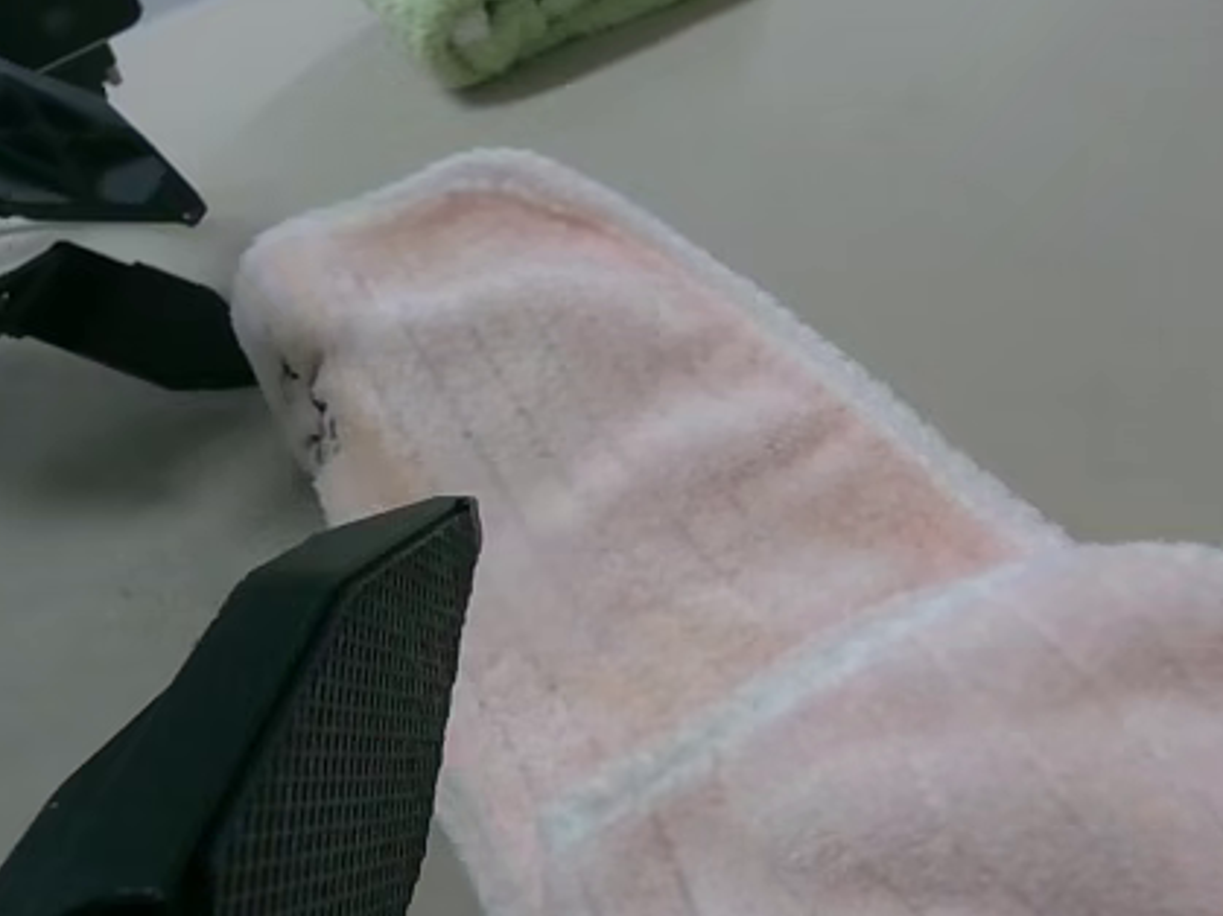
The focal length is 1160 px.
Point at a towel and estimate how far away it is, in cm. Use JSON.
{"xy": [865, 792], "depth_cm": 17.1}
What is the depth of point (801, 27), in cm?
39.6
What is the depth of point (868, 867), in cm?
16.1
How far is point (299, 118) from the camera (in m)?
0.423
